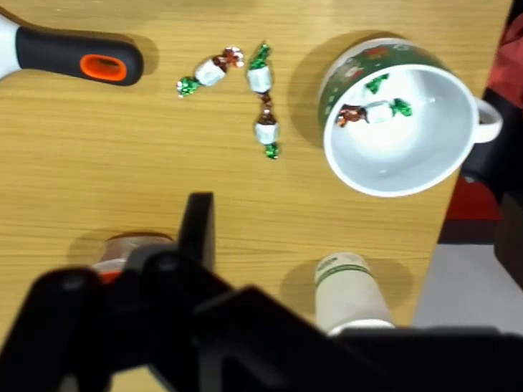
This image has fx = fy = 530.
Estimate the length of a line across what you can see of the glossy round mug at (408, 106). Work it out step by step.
True span ≈ 11.7 cm
Edge pixels: (342, 181), (444, 66)
Span in the image = √((444 − 342)² + (181 − 66)²) = 154 px
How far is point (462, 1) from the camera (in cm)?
43.7
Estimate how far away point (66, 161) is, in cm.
50.8
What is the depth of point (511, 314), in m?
1.327
